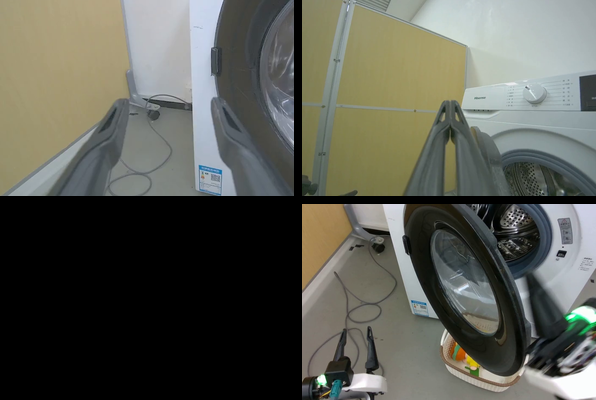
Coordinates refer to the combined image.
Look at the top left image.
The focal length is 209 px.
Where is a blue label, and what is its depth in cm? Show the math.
Position in the image: (209, 179)
Endpoints: (198, 179), (222, 180)
Size in the image = √((222 − 198)² + (180 − 179)²) = 24 px
Actual size ≈ 7.1 cm
Depth = focal length × actual size / size in the image = 209 × 7.1 / 24 = 61.8 cm
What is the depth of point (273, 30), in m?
0.413
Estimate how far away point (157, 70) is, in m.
1.180
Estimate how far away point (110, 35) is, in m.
1.021
